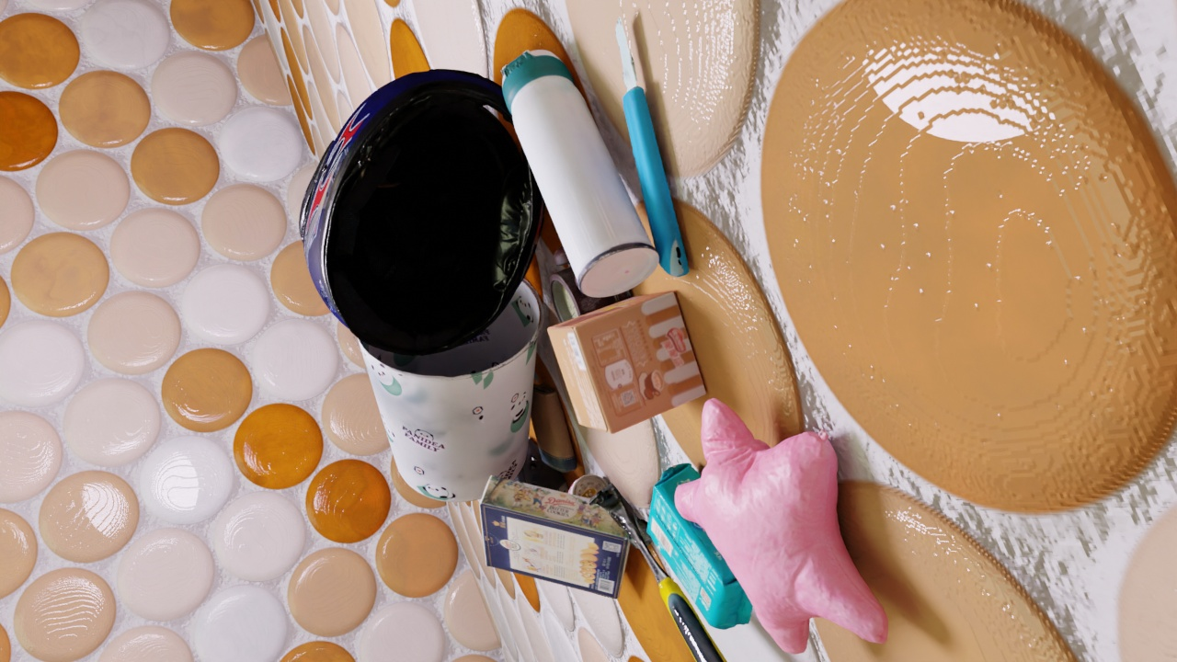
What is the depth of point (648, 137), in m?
0.624
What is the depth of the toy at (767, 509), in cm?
58.7
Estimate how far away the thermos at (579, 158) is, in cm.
69.8
